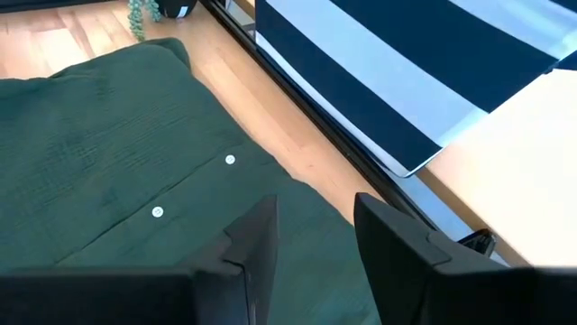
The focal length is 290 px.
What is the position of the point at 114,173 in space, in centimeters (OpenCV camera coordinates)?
(-19.9, 1.3, 33.2)

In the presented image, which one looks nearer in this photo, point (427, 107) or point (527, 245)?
point (427, 107)

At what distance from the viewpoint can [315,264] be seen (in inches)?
12.83

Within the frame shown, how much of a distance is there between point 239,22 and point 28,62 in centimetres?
34.2

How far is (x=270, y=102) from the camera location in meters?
0.478

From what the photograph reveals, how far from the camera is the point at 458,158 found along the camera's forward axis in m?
0.475

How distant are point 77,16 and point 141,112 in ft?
0.863

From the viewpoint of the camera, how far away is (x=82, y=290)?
3.4 cm

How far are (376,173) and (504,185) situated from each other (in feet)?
0.726

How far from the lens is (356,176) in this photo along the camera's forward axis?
0.432 meters

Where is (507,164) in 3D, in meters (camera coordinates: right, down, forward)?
(0.374, 0.004, 0.494)

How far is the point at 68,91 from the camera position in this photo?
0.377 m

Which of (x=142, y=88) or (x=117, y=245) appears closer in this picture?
(x=117, y=245)

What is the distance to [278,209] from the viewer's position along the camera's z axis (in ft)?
1.147

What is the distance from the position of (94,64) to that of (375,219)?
0.481m

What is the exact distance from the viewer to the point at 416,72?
0.301 m

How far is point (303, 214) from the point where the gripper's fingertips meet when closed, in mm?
248

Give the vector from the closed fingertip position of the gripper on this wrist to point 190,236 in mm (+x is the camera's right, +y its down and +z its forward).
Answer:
(-117, 61, 206)

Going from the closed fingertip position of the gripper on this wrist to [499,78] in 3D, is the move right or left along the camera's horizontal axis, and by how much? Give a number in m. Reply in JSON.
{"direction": "right", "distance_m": 0.172}

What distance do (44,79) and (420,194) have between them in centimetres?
53.6

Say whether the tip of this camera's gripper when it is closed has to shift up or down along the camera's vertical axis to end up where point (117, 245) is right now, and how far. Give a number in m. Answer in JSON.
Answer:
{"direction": "down", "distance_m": 0.065}

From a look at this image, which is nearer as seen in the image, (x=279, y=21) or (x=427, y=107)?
(x=427, y=107)

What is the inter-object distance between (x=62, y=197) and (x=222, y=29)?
1.324ft

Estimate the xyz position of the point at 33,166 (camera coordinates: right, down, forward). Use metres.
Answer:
(-0.279, 0.005, 0.316)

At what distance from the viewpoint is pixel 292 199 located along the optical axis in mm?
358
